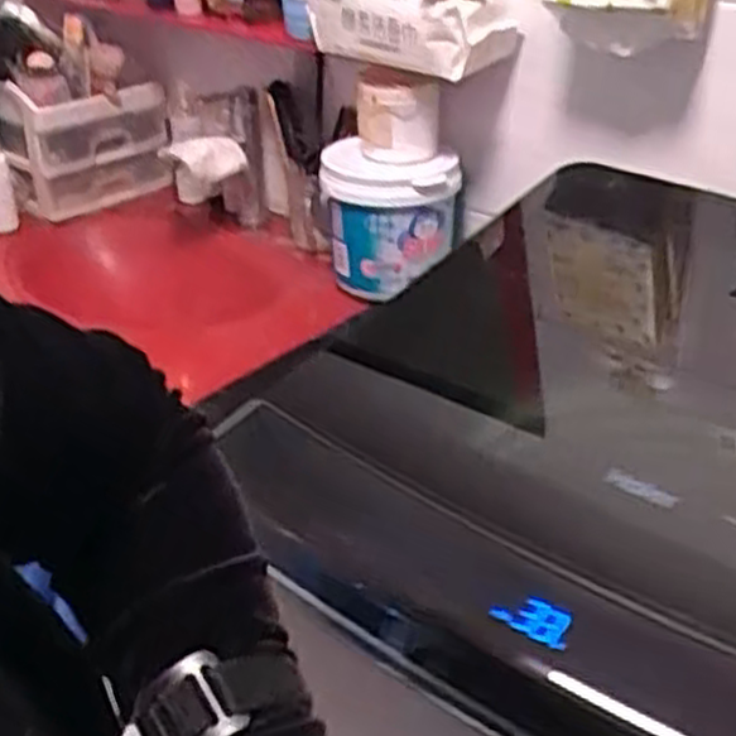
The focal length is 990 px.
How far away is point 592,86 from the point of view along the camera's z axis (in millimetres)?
1179

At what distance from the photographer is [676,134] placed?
44.64 inches

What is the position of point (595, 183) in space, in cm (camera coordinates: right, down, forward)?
(25.7, -20.8, 110.8)

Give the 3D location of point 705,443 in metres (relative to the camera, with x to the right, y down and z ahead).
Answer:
(0.517, 0.116, 1.487)

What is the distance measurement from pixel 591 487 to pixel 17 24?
119.4 cm

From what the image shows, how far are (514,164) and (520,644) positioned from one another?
81.3 cm

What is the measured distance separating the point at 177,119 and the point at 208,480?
125.8 cm

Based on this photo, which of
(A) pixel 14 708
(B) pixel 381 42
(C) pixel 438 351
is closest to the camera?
(A) pixel 14 708

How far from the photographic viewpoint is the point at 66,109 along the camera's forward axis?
61.29 inches

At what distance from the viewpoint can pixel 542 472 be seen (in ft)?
5.880

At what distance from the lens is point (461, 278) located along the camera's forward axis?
1.522 m

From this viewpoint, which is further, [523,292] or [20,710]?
[523,292]

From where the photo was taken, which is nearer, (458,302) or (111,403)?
(111,403)

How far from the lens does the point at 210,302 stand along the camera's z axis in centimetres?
164.3

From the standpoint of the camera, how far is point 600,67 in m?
1.139

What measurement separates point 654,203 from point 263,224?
0.699 m

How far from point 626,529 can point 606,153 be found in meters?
0.737

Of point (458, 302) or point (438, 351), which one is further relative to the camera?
point (438, 351)

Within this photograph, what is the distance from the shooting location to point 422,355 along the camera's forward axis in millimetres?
1800

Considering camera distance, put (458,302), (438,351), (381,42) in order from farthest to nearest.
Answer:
(438,351), (458,302), (381,42)

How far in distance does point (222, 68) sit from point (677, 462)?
923 millimetres

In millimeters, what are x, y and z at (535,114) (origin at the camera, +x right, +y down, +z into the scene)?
(221, -334, 1297)

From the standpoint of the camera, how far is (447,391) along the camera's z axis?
1.836m
